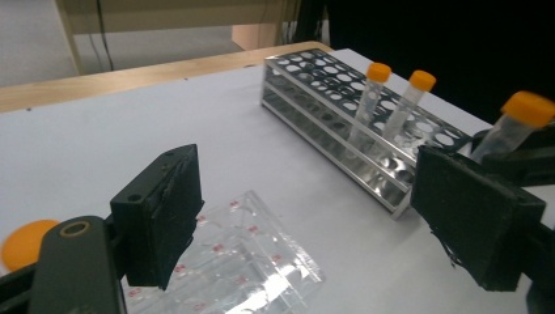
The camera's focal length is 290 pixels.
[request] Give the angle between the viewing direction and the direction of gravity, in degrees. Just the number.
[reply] 48
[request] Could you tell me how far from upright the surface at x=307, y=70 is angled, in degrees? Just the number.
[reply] 86
